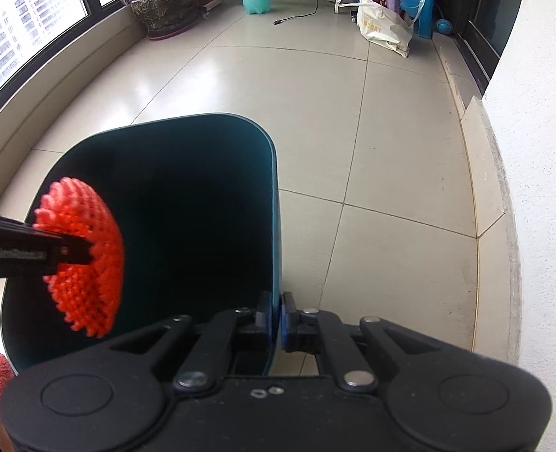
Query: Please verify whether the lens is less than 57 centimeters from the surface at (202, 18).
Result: no
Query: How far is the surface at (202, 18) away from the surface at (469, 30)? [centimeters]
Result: about 119.7 centimeters
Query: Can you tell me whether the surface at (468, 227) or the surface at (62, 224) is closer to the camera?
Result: the surface at (62, 224)
